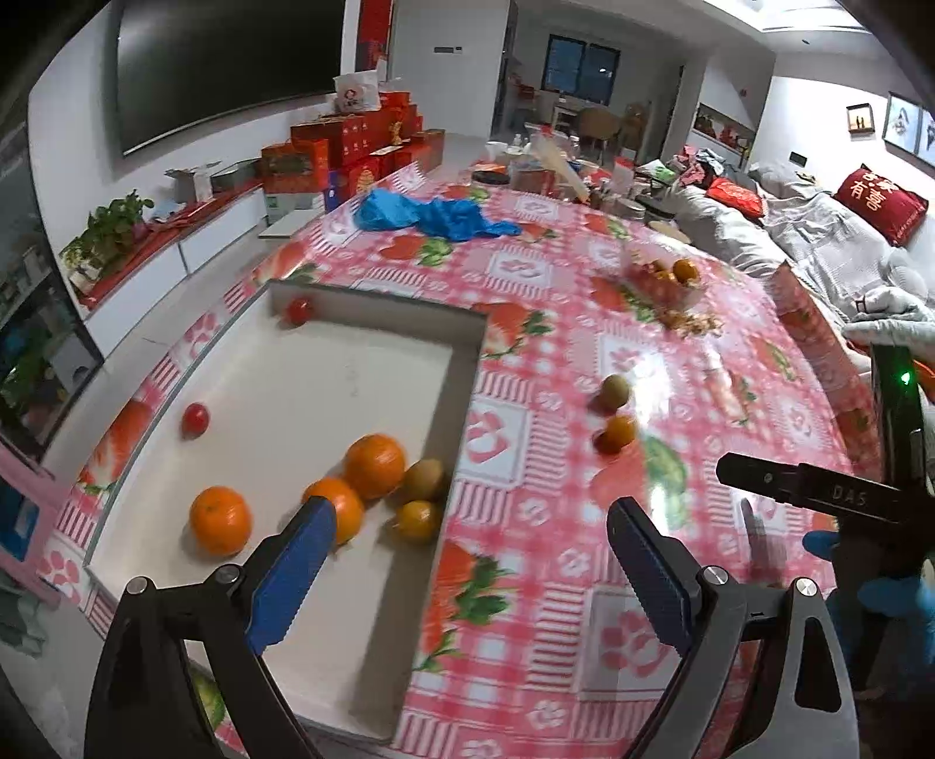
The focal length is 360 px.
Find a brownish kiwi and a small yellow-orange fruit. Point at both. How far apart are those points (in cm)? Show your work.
Brownish kiwi: at (425, 479), depth ~ 19.7 cm
Small yellow-orange fruit: at (418, 520), depth ~ 18.3 cm
Offset in the image plane ~ 2.0 cm
Depth offset = 19.7 - 18.3 = 1.4 cm
Straight-line distance = sqrt(offset in the image plane**2 + depth offset**2) = sqrt(2.0**2 + 1.4**2) = 2.4 cm
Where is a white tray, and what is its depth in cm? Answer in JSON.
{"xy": [304, 374], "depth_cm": 26.2}
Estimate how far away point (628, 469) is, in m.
0.244
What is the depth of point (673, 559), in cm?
7.3
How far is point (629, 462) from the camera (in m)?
0.248
